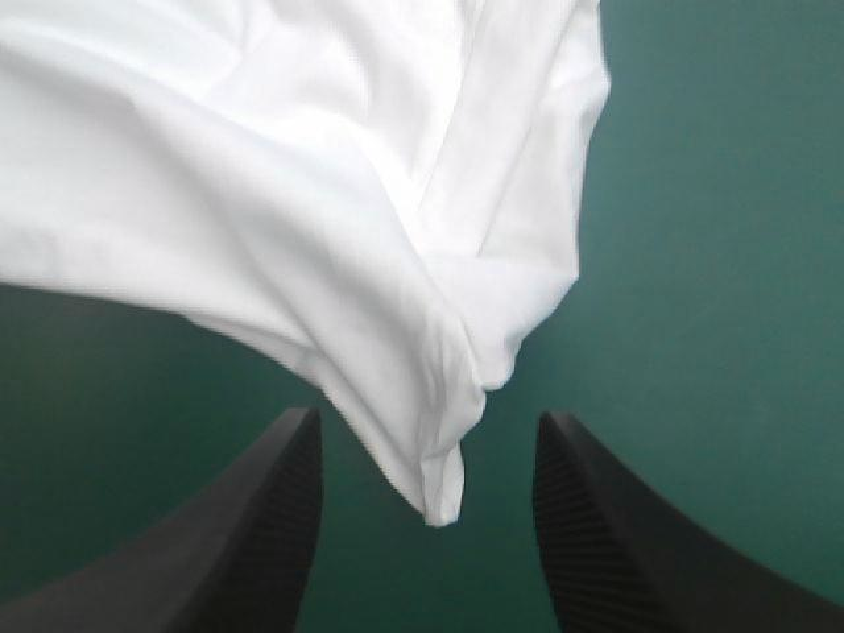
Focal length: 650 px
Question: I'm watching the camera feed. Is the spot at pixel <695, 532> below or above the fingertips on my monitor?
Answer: Below.

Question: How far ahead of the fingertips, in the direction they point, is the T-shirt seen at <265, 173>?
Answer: About 144 mm.

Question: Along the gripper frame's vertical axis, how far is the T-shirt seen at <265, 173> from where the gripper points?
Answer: Up 26 mm.

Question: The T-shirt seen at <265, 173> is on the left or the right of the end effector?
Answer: Left.

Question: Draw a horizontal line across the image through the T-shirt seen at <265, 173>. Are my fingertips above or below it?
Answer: Below.

